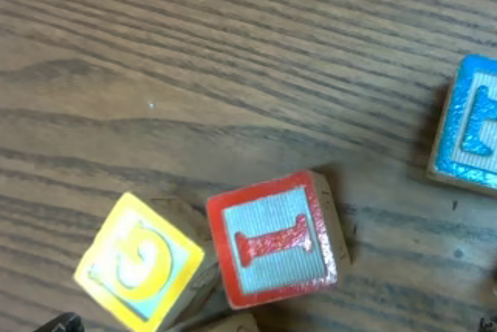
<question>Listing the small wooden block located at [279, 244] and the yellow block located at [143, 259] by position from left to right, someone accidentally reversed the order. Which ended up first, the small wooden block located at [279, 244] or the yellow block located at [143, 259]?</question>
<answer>the small wooden block</answer>
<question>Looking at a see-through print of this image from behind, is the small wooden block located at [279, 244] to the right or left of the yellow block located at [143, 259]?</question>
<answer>left</answer>
